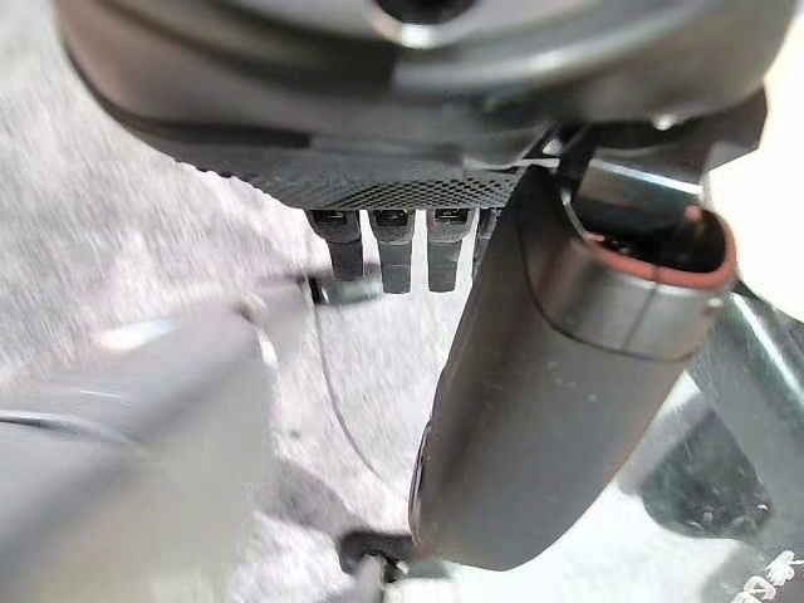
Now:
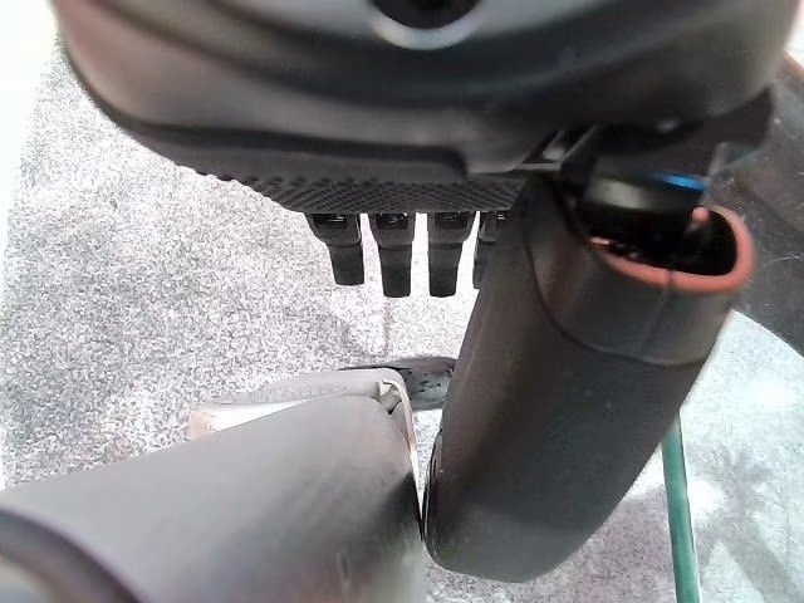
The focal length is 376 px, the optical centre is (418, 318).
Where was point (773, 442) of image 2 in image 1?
hidden
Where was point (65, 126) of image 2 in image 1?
out of view
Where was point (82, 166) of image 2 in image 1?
out of view
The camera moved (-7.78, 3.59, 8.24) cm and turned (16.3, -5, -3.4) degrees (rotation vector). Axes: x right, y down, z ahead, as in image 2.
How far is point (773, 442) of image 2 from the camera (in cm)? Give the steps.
In image 1: hidden, so can't triangulate
Depth ≈ 53.3 cm
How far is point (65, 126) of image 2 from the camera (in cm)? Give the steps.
In image 1: out of view, so can't triangulate
Depth ≈ 56.2 cm
